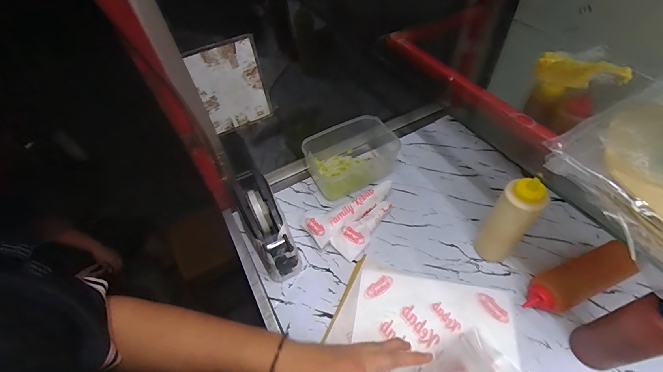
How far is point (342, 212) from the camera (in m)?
0.64
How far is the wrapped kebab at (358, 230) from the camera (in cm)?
62.1
